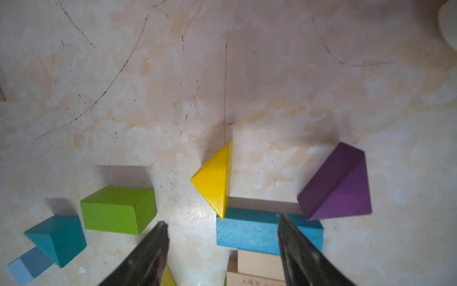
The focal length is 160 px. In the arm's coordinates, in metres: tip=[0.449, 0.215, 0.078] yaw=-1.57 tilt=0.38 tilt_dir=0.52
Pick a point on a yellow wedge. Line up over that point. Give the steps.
Yellow wedge: at (213, 182)
Spot straight below the gripper: (236, 186)
Error right in the picture ≈ -0.015 m
Error up in the picture ≈ 0.014 m
Picture right, in the arm's axes = (cos(yaw), sin(yaw)) = (cos(-1.57), sin(-1.57)) = (0.001, -1.000)
Picture up, in the arm's axes = (-sin(yaw), cos(yaw)) = (1.000, 0.001)
Move = error right * picture right + error up * picture up = -0.015 * (0.001, -1.000) + 0.014 * (1.000, 0.001) = (0.014, 0.015) m
Goal = tip + move = (0.449, 0.215) + (0.014, 0.015) = (0.463, 0.230) m
Length of the move = sqrt(0.014^2 + 0.015^2) = 0.021 m
Lined up before moving (within 0.02 m)? 0.021 >= 0.02, so no
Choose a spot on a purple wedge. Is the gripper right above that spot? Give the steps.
Purple wedge: at (338, 188)
Spot straight below the gripper: (236, 186)
Error right in the picture ≈ 0.073 m
Error up in the picture ≈ 0.017 m
Picture right, in the arm's axes = (cos(yaw), sin(yaw)) = (cos(-1.57), sin(-1.57)) = (0.001, -1.000)
Picture up, in the arm's axes = (-sin(yaw), cos(yaw)) = (1.000, 0.001)
Move = error right * picture right + error up * picture up = 0.073 * (0.001, -1.000) + 0.017 * (1.000, 0.001) = (0.017, -0.073) m
Goal = tip + move = (0.449, 0.215) + (0.017, -0.073) = (0.466, 0.142) m
Length of the move = sqrt(0.017^2 + (-0.073)^2) = 0.075 m
Lined up (within 0.02 m)? 0.075 >= 0.02, so no
